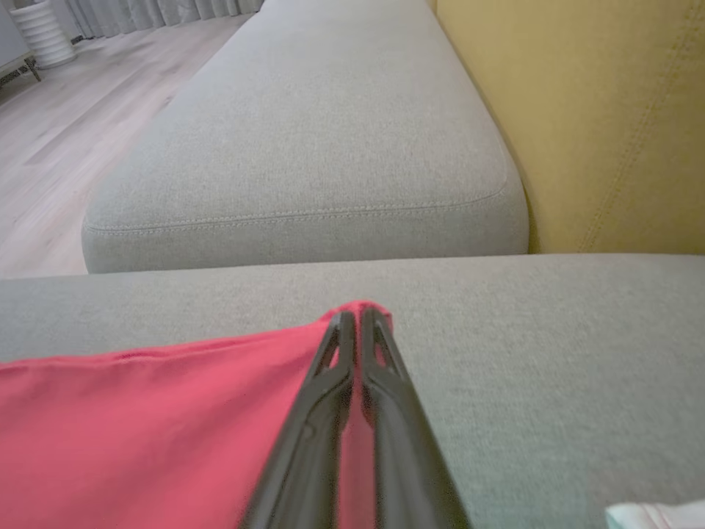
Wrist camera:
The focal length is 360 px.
Of the surface at (645,249) and the surface at (197,501), which has the smaller depth? -> surface at (197,501)
Q: distance between the surface at (594,32) and the surface at (704,142)? (Unit: mm) -> 129
I want the one farther from the camera, the surface at (275,252) or the surface at (56,329). -> surface at (275,252)
